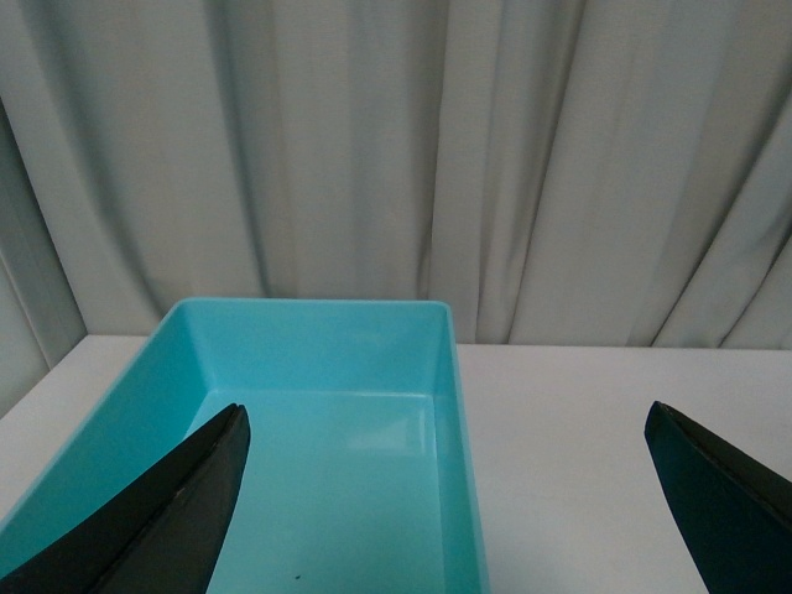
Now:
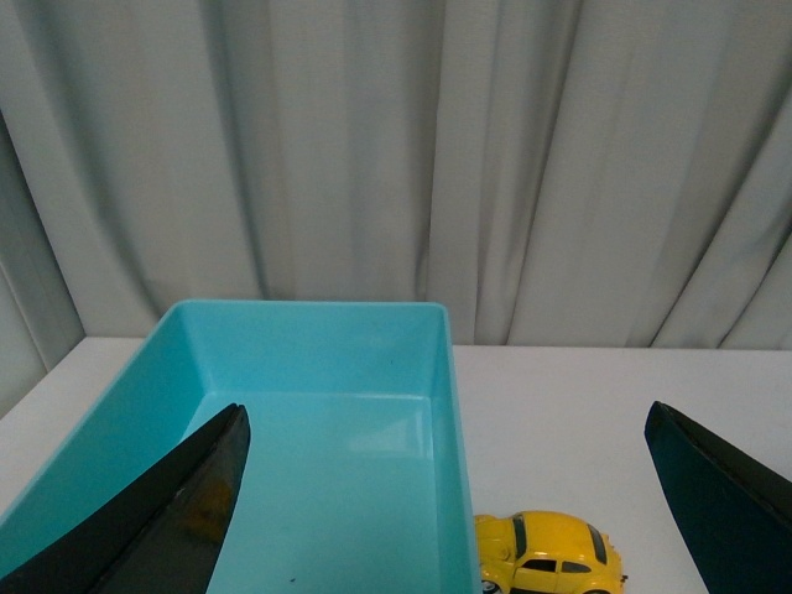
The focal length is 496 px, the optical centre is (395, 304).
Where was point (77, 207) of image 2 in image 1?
[79, 204]
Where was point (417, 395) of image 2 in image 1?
[419, 393]
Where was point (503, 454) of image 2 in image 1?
[505, 453]
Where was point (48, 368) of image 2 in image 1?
[50, 366]
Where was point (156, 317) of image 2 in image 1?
[159, 315]
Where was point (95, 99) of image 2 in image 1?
[99, 97]
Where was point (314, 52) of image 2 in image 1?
[319, 51]
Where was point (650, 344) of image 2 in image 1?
[651, 343]
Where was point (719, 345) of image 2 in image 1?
[720, 345]
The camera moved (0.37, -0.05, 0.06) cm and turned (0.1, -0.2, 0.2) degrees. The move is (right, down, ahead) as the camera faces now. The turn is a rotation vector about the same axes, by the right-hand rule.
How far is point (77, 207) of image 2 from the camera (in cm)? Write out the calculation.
Match in image 1: (79, 204)
Lens distortion: small
Corrected for the turn = (79, 204) rotated by (-0.1, 0.2, -0.2) degrees = (81, 206)
Parallax in x = 81 - 77 = 4 px, too small to triangulate
Estimated depth ~ 45.3 cm
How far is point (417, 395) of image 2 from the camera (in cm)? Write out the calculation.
Match in image 1: (419, 393)
Lens distortion: small
Corrected for the turn = (419, 393) rotated by (-0.1, 0.2, -0.2) degrees = (421, 394)
Parallax in x = 421 - 417 = 4 px, too small to triangulate
Estimated depth ~ 46.9 cm
